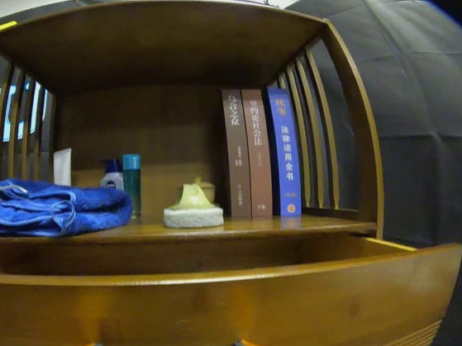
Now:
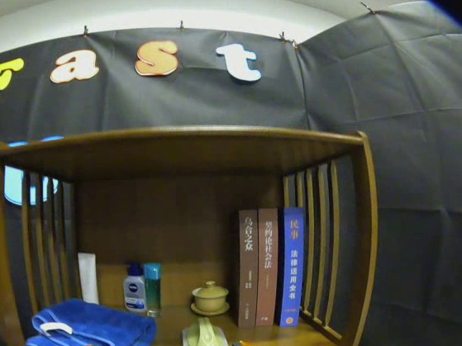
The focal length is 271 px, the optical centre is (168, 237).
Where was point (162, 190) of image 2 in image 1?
[144, 96]
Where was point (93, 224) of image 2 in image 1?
[72, 132]
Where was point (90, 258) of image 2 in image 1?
[65, 153]
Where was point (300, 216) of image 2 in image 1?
[285, 97]
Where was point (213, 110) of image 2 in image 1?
hidden
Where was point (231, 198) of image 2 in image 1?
[215, 103]
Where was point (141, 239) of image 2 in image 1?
[122, 143]
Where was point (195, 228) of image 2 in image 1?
[178, 130]
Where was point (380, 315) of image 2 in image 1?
hidden
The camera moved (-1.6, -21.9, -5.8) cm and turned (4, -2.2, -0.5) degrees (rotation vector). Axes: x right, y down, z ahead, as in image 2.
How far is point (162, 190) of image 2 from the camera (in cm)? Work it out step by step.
In image 1: (144, 96)
Lens distortion: too large to triangulate
Depth by eye ≈ 65.9 cm
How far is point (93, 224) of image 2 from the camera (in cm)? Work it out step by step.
In image 1: (72, 132)
Lens distortion: too large to triangulate
Depth by eye ≈ 67.0 cm
